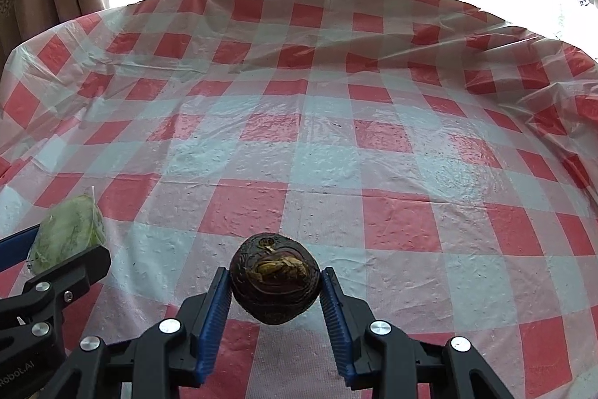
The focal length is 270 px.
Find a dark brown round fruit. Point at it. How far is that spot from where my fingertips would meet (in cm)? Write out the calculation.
Where the fingertips would meet: pixel (278, 283), depth ≈ 12.9 cm
Dark brown round fruit: pixel (276, 279), depth ≈ 10.6 cm
Ahead = object depth - fingertip depth = 10.6 - 12.9 = -2.3 cm
Right of the fingertips ≈ -0.1 cm
Down from the fingertips ≈ -0.8 cm
Distance = sqrt(ahead^2 + right^2 + down^2) = sqrt((-2.3)^2 + (-0.1)^2 + (-0.8)^2) = 2.4 cm
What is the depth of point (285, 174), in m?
0.218
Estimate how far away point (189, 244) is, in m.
0.177
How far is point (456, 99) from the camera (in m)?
0.331
